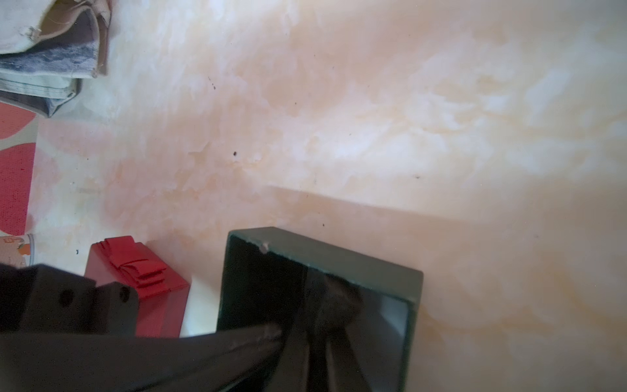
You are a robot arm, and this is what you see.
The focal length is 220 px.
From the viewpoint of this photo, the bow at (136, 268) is 6 in away.
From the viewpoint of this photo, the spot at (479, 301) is 3 in away.
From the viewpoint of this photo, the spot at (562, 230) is 3 in away.
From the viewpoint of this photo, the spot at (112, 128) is 10 in away.
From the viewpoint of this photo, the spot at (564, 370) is 3 in away.
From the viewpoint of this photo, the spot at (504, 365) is 3 in away.
